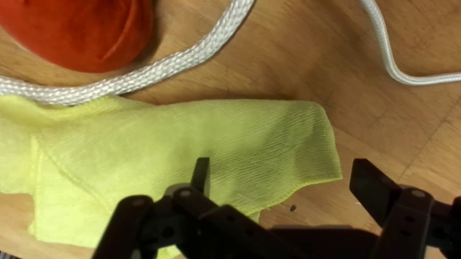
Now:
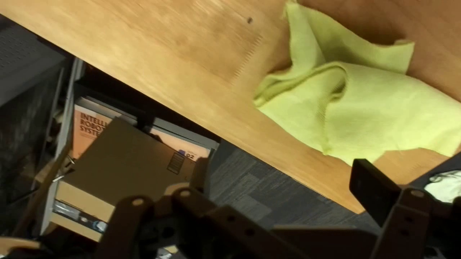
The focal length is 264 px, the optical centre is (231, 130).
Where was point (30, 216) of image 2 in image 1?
out of view
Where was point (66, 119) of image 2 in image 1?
out of view
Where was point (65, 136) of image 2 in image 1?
out of view
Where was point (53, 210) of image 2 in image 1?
out of view
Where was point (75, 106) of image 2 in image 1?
out of view
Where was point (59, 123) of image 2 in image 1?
out of view
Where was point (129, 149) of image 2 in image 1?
out of view
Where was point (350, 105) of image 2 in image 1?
out of view
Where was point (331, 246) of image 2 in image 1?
on the gripper
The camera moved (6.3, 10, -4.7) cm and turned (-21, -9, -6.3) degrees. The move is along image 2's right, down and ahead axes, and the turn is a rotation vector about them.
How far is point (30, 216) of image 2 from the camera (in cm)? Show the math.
In image 1: out of view, so can't triangulate
Depth by eye: about 107.8 cm
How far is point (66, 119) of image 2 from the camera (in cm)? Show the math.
In image 1: out of view, so can't triangulate
Depth by eye: about 139.3 cm
